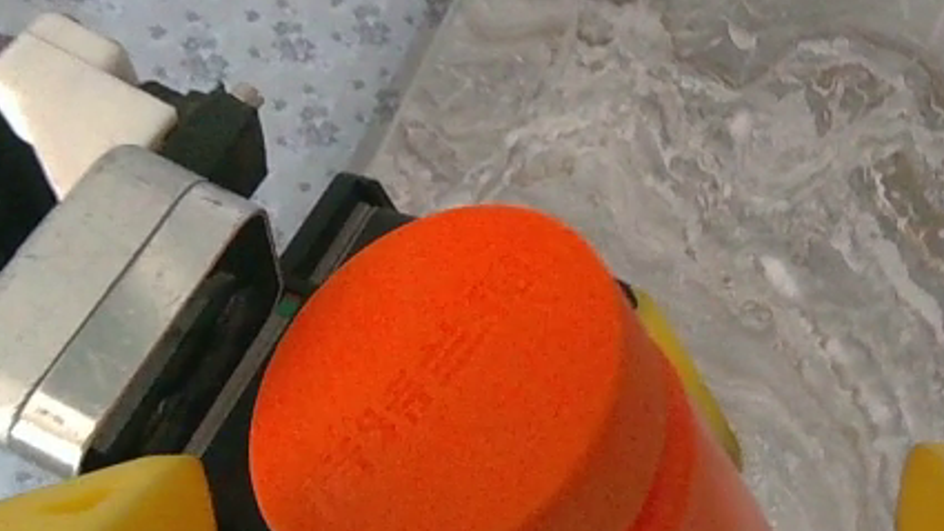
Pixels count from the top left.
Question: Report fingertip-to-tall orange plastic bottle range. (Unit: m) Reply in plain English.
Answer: Distance from the claw tips to the tall orange plastic bottle is estimated at 0.009 m.

